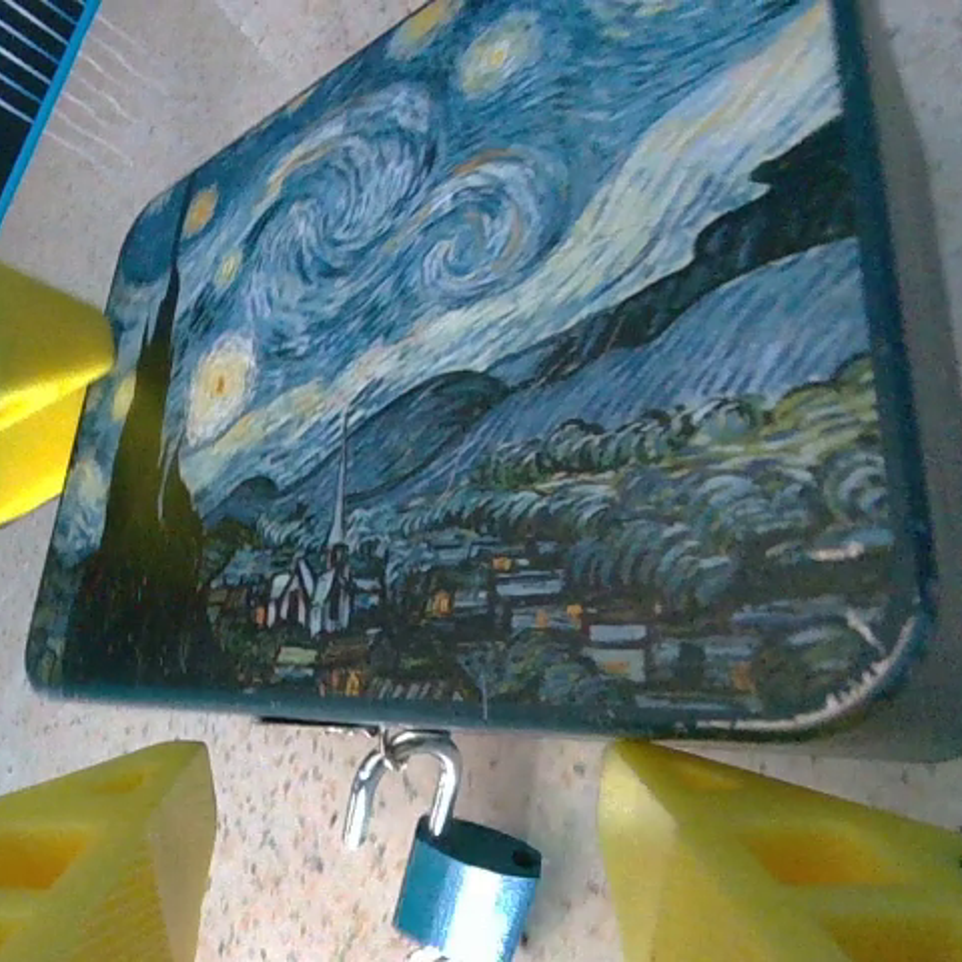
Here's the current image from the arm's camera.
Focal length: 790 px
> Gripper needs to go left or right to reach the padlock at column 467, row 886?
Compared with the jaws, the padlock at column 467, row 886 is off to the right.
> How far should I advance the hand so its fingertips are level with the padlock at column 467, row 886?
The fingertips would draw even with the padlock at column 467, row 886 after a forward move of 1.0 in.
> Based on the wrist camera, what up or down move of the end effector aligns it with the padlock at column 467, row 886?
The tool-frame vertical offset from the gripper line to the padlock at column 467, row 886 comes out to 2.1 in down.
